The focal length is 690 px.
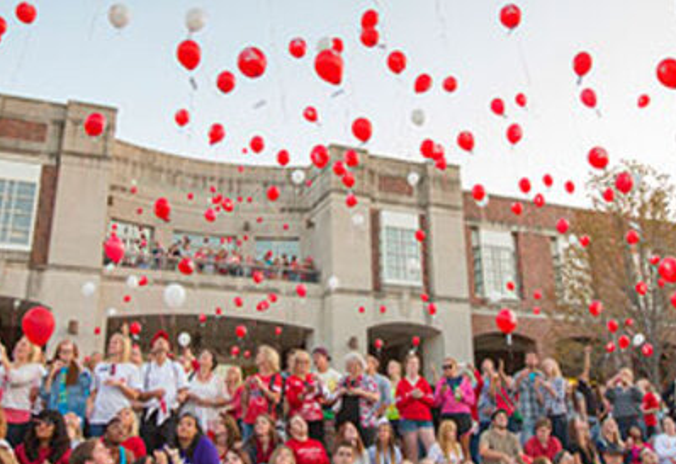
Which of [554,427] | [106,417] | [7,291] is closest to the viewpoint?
[106,417]

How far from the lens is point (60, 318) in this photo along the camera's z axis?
18.1 metres

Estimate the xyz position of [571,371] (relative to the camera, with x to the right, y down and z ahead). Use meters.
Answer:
(7.62, 4.54, 21.69)

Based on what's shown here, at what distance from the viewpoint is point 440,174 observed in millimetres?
23391

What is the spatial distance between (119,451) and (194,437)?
0.82m

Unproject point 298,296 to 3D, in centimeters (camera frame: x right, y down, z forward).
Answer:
(-117, 195, 2052)

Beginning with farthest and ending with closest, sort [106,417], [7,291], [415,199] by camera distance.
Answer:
[415,199] → [7,291] → [106,417]

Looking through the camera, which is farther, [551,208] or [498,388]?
[551,208]

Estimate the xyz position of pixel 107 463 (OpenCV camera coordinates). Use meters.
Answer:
(-1.93, 1.95, 5.78)

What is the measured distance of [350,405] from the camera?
337 inches

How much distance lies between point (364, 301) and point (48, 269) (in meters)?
8.76

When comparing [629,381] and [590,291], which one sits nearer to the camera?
[629,381]

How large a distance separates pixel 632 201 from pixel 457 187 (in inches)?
233

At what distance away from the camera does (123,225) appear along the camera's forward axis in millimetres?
20836

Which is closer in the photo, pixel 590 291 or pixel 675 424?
pixel 675 424

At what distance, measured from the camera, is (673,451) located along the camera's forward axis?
9.27 m

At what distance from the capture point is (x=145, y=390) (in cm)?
792

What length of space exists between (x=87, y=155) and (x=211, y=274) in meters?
4.74

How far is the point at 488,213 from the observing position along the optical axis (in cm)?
2367

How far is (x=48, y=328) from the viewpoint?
7401mm

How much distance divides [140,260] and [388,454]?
43.9 ft

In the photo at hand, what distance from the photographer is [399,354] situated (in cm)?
2311

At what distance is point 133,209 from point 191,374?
12.4 m
